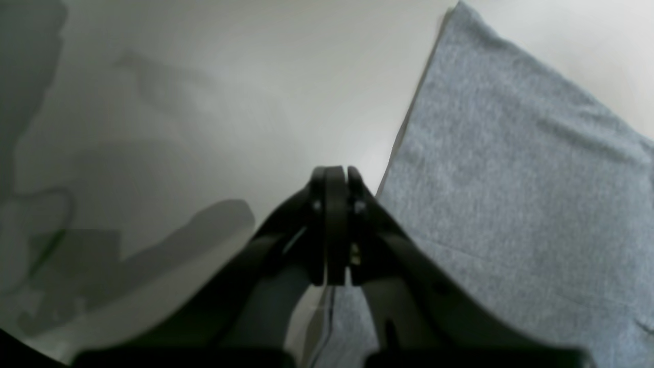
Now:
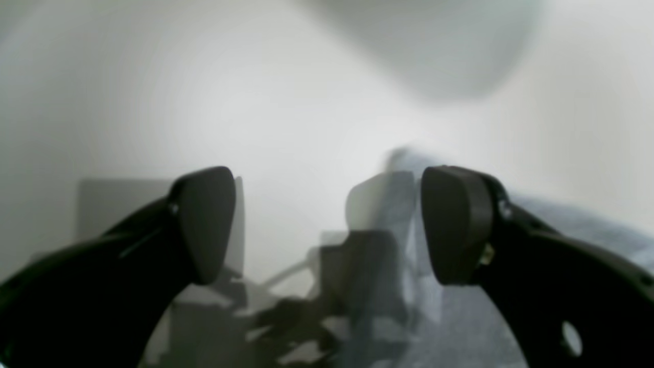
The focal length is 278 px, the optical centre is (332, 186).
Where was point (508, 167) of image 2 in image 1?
[522, 34]
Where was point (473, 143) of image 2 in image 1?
[505, 17]
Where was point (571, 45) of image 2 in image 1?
out of view
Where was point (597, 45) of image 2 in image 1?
out of view
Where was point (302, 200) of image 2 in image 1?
[417, 22]
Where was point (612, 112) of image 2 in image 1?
[578, 22]
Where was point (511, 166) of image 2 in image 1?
[523, 33]
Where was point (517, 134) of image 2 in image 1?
[528, 19]
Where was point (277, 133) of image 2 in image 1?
out of view
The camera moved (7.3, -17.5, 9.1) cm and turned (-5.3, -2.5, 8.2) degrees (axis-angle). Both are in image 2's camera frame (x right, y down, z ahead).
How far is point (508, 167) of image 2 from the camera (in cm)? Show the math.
Match in image 1: (522, 34)
Lens distortion: small
Corrected for the turn = (522, 34) rotated by (5.3, 2.5, -8.2) degrees = (525, -36)
Parallax in y = -36 - 167 = -203 px
Pixels from centre = -36 - 186 = -222 px
Depth = (focal length * move down - pixels from centre * move ahead) / parallax = (278 * (-17.5) - (-222) * 9.1) / (-203) = (-4865 - (-2020.2)) / (-203) = -2844.8 / (-203) = 14.0 cm
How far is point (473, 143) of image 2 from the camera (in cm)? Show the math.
Match in image 1: (505, 17)
Lens distortion: small
Corrected for the turn = (505, 17) rotated by (5.3, 2.5, -8.2) degrees = (504, -53)
Parallax in y = -53 - 143 = -196 px
Pixels from centre = -53 - 186 = -239 px
Depth = (focal length * move down - pixels from centre * move ahead) / parallax = (278 * (-17.5) - (-239) * 9.1) / (-196) = (-4865 - (-2174.9)) / (-196) = -2690.1 / (-196) = 13.7 cm
